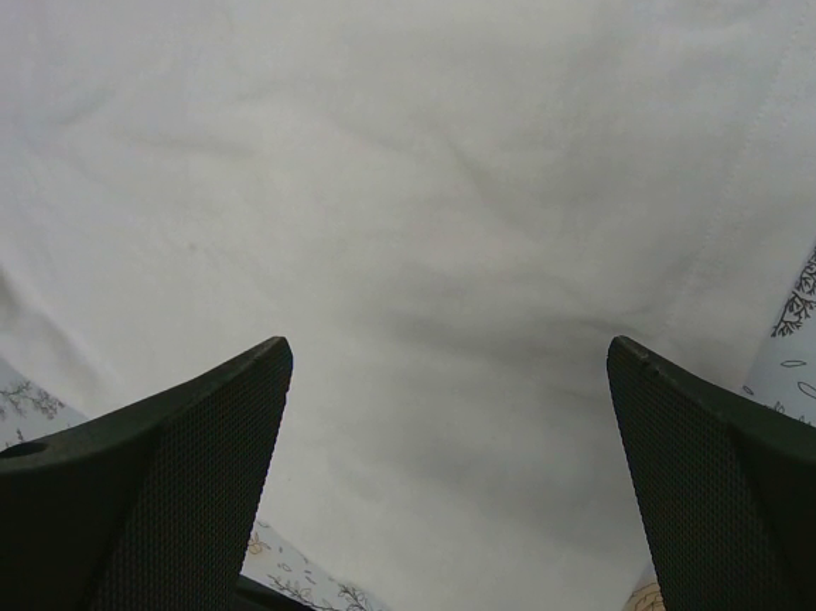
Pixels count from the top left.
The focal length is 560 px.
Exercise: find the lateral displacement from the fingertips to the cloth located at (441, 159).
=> left by 3 mm
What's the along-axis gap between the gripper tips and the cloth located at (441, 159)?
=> 67 mm
